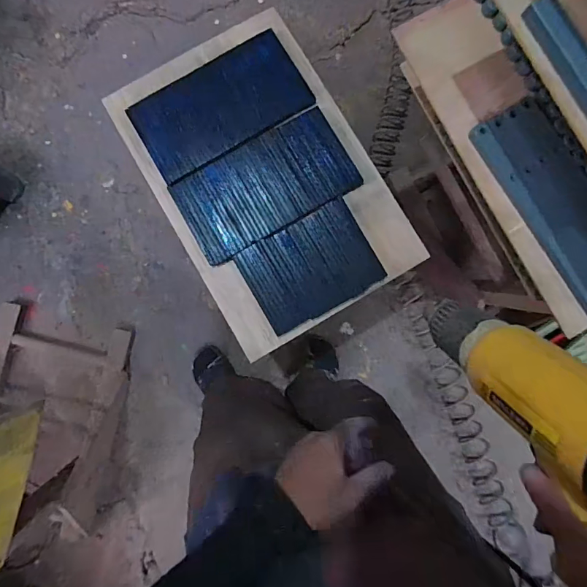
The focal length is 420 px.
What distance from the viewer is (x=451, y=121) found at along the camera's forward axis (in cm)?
47.0

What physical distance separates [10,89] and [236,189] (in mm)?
1136

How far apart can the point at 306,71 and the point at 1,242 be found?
3.820 feet

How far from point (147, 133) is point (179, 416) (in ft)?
3.050

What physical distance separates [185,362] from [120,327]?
230 millimetres

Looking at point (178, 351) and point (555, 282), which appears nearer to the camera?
point (555, 282)

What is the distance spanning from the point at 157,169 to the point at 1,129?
0.966 metres

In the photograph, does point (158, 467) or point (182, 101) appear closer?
point (182, 101)

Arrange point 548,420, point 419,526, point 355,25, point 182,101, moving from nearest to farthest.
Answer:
point 548,420
point 419,526
point 182,101
point 355,25

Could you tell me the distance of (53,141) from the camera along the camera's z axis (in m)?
1.347

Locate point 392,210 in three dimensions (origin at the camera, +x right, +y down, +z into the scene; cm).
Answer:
(19.6, -16.7, 82.5)

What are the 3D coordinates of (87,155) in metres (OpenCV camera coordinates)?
(-0.702, -0.469, 1.356)

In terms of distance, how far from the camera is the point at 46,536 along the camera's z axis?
131.3 cm

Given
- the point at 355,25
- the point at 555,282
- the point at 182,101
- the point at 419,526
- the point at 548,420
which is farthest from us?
the point at 355,25

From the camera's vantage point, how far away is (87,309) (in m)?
1.365

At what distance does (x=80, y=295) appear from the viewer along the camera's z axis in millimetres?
1353

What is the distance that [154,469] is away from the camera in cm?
136.9

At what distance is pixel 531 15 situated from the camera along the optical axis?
31.3 centimetres

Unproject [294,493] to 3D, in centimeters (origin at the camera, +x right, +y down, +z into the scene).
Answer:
(0.0, 17.9, 39.3)

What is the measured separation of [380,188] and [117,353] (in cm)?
94.2

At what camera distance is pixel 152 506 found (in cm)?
135.7

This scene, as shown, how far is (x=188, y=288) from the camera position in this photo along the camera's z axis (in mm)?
1371

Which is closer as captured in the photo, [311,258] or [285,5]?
[311,258]
